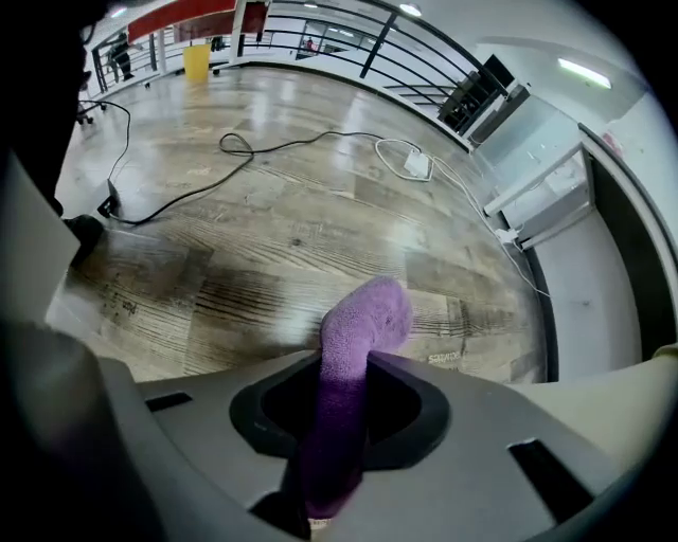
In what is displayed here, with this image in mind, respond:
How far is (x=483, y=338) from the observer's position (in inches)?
13.35

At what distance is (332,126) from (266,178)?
41.0 centimetres

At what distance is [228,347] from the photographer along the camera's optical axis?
0.592 ft

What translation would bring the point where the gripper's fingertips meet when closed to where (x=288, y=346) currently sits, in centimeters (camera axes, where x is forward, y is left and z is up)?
(10.1, 6.8, -5.1)

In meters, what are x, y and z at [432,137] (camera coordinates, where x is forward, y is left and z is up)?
(1.005, -0.766, 1.149)

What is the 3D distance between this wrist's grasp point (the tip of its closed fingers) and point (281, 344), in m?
0.134

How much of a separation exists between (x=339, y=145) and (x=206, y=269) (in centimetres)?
50.2

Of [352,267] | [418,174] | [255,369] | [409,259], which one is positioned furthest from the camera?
[418,174]

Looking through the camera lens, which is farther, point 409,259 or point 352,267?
point 409,259

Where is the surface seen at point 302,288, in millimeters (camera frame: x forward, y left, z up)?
(243, 61, -24)

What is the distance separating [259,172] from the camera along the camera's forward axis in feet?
0.975

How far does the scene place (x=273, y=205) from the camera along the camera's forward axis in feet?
0.915

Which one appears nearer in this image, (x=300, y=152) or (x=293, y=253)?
(x=293, y=253)

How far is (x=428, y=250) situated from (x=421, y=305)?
0.498ft

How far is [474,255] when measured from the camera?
45.8cm

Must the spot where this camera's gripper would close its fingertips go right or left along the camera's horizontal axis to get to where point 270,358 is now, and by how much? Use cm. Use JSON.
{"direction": "left", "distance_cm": 9.1}

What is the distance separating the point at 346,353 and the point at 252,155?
46.0 cm

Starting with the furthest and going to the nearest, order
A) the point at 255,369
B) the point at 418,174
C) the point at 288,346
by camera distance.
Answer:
1. the point at 418,174
2. the point at 288,346
3. the point at 255,369

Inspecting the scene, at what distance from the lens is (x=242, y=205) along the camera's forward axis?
10.15 inches

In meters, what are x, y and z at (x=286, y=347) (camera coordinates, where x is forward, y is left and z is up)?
(0.206, 0.078, -0.105)

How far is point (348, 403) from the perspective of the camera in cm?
6.7

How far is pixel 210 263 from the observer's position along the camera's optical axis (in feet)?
0.687

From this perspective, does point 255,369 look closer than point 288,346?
Yes

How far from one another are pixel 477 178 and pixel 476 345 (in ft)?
4.812

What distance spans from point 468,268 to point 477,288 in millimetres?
67

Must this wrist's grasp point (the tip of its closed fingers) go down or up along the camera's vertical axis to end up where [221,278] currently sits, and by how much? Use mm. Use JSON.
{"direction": "up", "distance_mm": 44}

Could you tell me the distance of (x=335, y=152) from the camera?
406 mm
